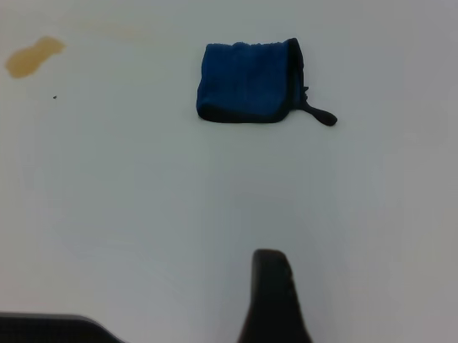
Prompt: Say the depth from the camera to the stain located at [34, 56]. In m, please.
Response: Roughly 0.63 meters from the viewpoint.

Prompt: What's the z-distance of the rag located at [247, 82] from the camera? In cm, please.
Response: Depth: 59 centimeters.

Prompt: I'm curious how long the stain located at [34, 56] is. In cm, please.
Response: I'd put the stain located at [34, 56] at 7 centimeters.

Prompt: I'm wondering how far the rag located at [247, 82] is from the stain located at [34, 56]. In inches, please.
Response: Approximately 10 inches.

